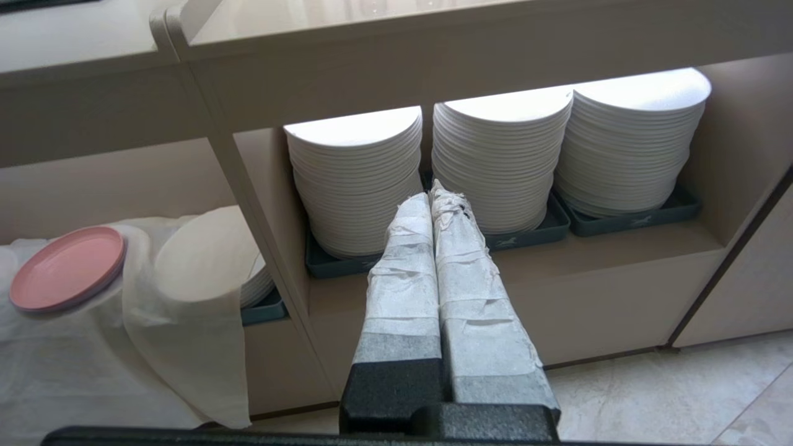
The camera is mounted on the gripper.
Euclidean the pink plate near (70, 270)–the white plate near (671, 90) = 113.7cm
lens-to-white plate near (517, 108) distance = 64.1cm
